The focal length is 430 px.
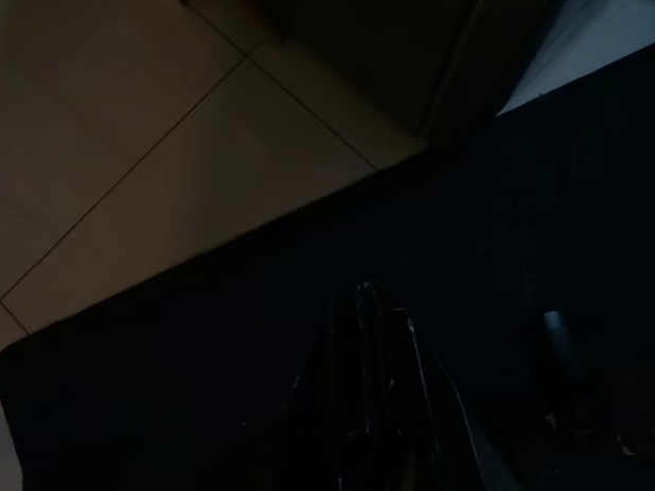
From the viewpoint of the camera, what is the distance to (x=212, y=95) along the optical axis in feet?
2.607

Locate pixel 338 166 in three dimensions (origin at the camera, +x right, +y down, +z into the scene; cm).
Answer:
(2.0, -13.8, 74.8)

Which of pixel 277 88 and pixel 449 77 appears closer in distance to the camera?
pixel 449 77

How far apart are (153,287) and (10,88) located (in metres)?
0.495

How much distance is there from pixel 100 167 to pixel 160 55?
0.240m

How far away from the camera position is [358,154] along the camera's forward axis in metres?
0.747

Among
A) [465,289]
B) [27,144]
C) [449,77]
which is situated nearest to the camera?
[449,77]

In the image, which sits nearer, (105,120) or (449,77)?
(449,77)

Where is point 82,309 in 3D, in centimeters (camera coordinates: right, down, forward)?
(-43.4, 11.4, 75.6)

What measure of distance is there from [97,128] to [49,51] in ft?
0.621

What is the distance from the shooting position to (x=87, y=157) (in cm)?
80.0

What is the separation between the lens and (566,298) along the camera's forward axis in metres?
0.635

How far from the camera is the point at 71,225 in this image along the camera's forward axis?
78.5cm

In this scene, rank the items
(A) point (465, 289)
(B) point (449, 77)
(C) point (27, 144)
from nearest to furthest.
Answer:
(B) point (449, 77) < (A) point (465, 289) < (C) point (27, 144)

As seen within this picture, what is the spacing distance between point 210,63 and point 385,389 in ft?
2.787

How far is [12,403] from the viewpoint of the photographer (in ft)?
2.436

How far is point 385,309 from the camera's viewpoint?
8.8 centimetres

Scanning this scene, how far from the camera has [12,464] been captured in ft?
2.408

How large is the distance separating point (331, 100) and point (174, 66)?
309 mm

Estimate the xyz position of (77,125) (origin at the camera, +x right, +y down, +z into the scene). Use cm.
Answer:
(-47.4, -22.8, 80.9)

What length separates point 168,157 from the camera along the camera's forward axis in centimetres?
78.5

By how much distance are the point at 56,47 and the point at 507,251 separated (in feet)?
2.995
